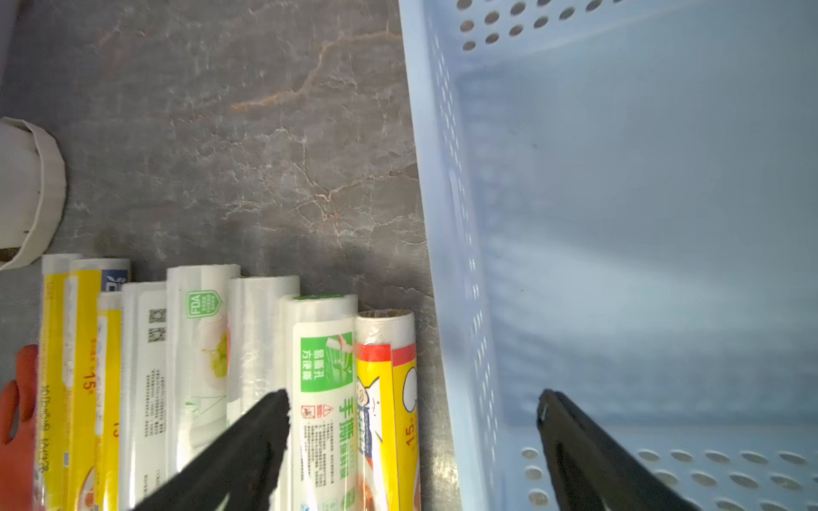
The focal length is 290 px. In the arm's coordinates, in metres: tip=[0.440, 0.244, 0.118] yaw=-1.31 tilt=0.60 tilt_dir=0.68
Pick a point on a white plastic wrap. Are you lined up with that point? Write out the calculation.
White plastic wrap: pixel (254, 316)
Spot straight below the gripper: (451, 341)
Gap right in the picture ≈ -0.124 m
Gap up in the picture ≈ 0.017 m
Picture right, in the arm's axes = (cos(yaw), sin(yaw)) = (cos(-1.31), sin(-1.31)) = (0.258, -0.966)
Picture up, in the arm's axes = (-sin(yaw), cos(yaw)) = (0.966, 0.258)
Move = gap right × picture right + gap up × picture up = -0.124 × (0.258, -0.966) + 0.017 × (0.966, 0.258) = (-0.016, 0.124) m
Goal = tip + move = (0.440, 0.244) + (-0.016, 0.124) = (0.424, 0.368) m
Distance to move = √((-0.016)² + 0.124²) = 0.125 m
Lined up (within 0.02 m)? 0.125 ≥ 0.02, so no
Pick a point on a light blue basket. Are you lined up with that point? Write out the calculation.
Light blue basket: pixel (617, 128)
Spot straight below the gripper: (451, 341)
Gap right in the picture ≈ 0.105 m
Gap up in the picture ≈ 0.128 m
Picture right, in the arm's axes = (cos(yaw), sin(yaw)) = (cos(-1.31), sin(-1.31)) = (0.258, -0.966)
Picture up, in the arm's axes = (-sin(yaw), cos(yaw)) = (0.966, 0.258)
Move = gap right × picture right + gap up × picture up = 0.105 × (0.258, -0.966) + 0.128 × (0.966, 0.258) = (0.151, -0.068) m
Goal = tip + move = (0.440, 0.244) + (0.151, -0.068) = (0.591, 0.176) m
Distance to move = √(0.151² + (-0.068)²) = 0.166 m
Lined up (within 0.02 m)? 0.166 ≥ 0.02, so no
